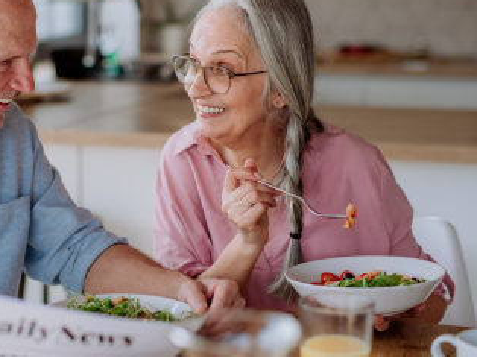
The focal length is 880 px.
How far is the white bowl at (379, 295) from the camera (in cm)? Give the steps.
Edge pixels: (285, 275), (444, 275)
True size ≈ 25.5 cm
Size in the image = 444 - 285 = 159 px
Depth = focal length · true size / size in the image = 880 · 25.5 / 159 = 141.1 cm
